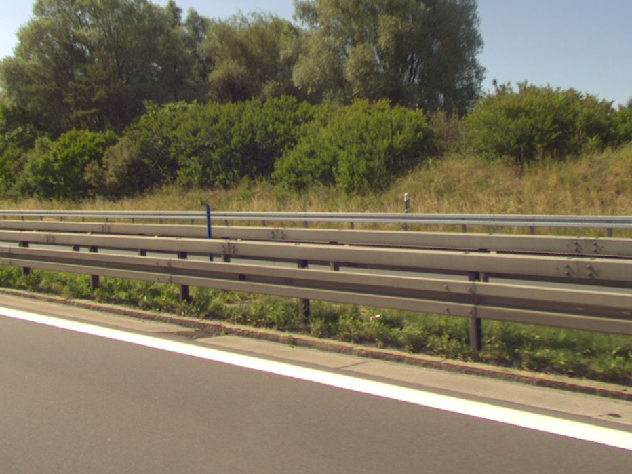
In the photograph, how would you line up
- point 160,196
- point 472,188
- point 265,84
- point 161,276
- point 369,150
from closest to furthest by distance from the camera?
point 161,276 < point 472,188 < point 369,150 < point 160,196 < point 265,84

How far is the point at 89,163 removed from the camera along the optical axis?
137 ft

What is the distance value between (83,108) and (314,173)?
21844mm

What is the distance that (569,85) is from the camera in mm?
28530

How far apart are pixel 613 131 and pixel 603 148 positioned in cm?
71

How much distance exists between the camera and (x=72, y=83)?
4632 cm

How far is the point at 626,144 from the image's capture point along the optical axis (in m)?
25.1

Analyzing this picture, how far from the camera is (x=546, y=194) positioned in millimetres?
24130

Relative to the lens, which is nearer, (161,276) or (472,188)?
(161,276)

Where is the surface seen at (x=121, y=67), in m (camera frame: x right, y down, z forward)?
(-15.37, -12.93, 51.48)

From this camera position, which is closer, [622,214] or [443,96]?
[622,214]

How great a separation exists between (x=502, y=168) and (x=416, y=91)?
64.6 feet

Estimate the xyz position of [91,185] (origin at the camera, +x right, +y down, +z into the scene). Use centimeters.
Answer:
(-1397, -310, 4104)

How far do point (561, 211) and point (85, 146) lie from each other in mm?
30045

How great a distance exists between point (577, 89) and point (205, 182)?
749 inches

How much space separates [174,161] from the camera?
39.6 m

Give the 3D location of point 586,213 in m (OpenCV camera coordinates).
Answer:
(8.42, -0.73, 21.98)

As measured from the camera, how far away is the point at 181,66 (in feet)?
192

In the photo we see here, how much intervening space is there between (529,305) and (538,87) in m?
24.6

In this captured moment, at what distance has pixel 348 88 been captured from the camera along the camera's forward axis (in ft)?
162

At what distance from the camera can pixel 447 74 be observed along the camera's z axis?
148 ft

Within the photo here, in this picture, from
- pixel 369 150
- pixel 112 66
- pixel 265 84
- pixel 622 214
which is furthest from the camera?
pixel 265 84

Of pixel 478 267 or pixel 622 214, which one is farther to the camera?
pixel 622 214
